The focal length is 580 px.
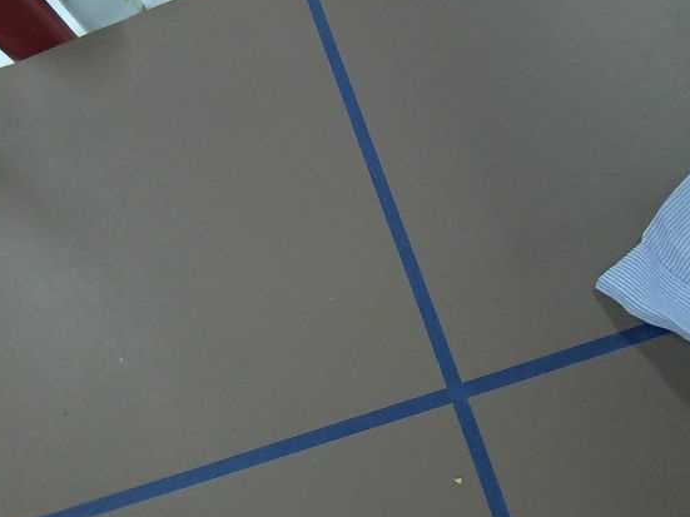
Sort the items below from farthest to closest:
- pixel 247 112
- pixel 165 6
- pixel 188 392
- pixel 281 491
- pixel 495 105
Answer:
1. pixel 165 6
2. pixel 247 112
3. pixel 495 105
4. pixel 188 392
5. pixel 281 491

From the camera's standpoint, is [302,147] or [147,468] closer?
[147,468]

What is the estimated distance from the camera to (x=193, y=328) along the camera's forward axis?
409mm

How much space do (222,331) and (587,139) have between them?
287mm

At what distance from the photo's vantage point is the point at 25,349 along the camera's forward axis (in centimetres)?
42.1

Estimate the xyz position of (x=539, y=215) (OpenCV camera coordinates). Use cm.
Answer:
(13.1, -2.9, 39.9)

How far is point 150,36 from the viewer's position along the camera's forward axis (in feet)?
1.598

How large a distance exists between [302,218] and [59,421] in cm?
22.3

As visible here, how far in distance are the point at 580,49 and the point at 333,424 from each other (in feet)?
1.048

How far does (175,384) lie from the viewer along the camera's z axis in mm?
399

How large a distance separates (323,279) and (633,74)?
262mm

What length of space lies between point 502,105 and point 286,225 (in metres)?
0.178

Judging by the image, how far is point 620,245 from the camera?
1.267ft

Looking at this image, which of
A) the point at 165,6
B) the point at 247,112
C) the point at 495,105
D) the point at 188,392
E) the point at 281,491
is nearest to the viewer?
the point at 281,491

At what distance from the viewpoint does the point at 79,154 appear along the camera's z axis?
464 mm

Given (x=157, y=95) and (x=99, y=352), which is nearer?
(x=99, y=352)

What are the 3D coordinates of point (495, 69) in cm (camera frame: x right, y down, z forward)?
(11.0, -13.9, 43.4)

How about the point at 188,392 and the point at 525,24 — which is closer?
the point at 188,392

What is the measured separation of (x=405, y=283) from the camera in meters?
0.397

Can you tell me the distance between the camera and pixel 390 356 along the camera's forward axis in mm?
385

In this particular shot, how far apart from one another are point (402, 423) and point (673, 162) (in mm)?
251

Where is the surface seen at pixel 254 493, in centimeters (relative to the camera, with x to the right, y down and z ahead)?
(-5.8, 15.2, 37.2)

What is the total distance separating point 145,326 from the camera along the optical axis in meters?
0.414
